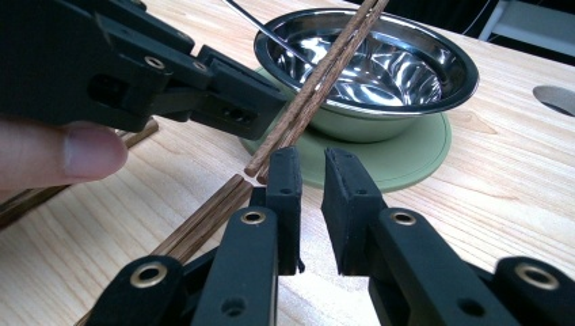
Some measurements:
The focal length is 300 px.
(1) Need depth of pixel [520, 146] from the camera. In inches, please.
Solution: Pixel [520, 146] sits about 8.3 inches away.
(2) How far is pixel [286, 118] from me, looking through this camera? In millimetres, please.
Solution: It's 110 millimetres away.
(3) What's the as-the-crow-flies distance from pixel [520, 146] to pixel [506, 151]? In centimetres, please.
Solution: Just about 1.6 centimetres.
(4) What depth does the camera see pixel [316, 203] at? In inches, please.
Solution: Roughly 6.5 inches.
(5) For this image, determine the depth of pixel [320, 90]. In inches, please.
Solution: 5.2 inches, roughly.
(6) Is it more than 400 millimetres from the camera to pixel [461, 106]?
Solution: no
